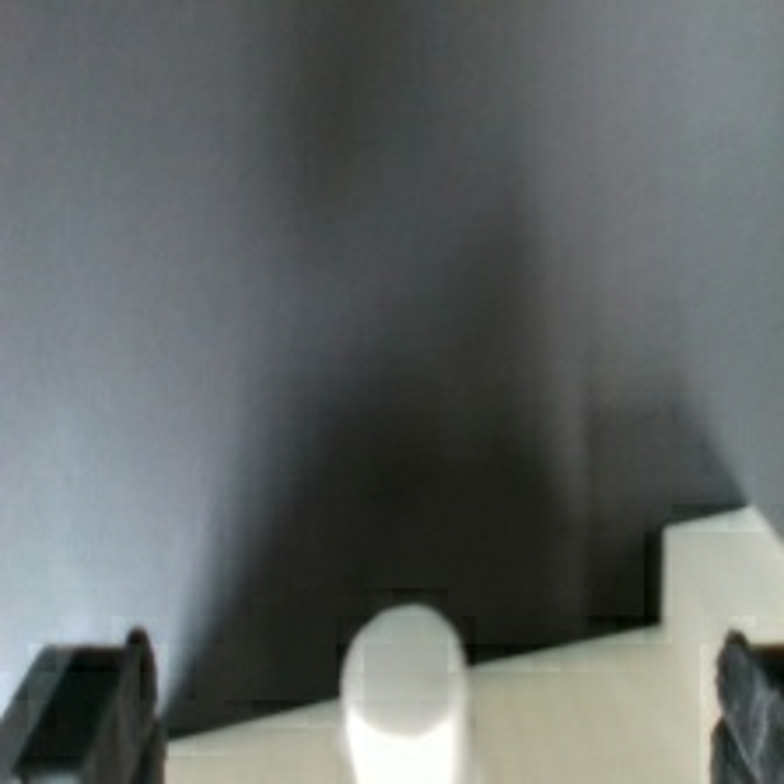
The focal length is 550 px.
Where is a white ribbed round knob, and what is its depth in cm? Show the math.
Location: (404, 691)
Endpoints: (344, 694), (467, 694)
Size in the image = 467 - 344 = 123 px
Real size ≈ 2.0 cm
Depth = focal length × real size / size in the image = 550 × 2.0 / 123 = 8.9 cm
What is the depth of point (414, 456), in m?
0.117
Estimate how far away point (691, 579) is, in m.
0.116
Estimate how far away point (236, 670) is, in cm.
12.4
